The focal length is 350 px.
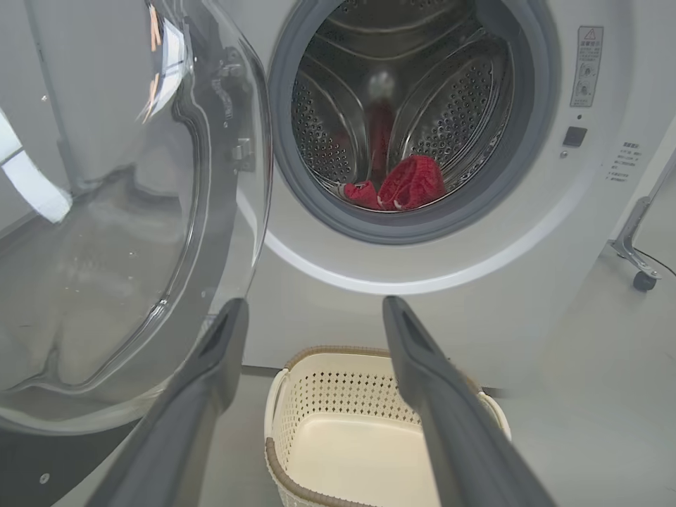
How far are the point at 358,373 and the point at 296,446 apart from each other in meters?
0.145

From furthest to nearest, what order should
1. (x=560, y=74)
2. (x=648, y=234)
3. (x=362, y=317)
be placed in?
1. (x=648, y=234)
2. (x=362, y=317)
3. (x=560, y=74)

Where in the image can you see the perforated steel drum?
[463,106]

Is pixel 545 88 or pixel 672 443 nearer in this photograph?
pixel 545 88

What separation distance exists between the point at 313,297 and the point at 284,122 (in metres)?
0.261

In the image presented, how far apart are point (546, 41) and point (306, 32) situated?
0.244 m

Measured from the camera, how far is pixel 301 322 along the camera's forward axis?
566 millimetres

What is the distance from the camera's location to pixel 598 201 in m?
0.441

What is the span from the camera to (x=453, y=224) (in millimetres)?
481

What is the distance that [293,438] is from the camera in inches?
20.09

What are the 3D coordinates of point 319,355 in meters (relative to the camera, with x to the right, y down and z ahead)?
(-0.029, 0.160, 0.532)

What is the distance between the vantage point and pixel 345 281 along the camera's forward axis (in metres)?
0.520

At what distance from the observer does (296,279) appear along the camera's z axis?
52.2cm

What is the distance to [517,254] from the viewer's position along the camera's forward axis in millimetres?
489

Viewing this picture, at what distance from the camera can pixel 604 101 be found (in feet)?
1.282

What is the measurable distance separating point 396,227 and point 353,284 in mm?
107

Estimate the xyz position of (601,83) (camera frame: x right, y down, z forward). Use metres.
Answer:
(0.282, -0.182, 0.384)

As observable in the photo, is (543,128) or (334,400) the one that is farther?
(334,400)
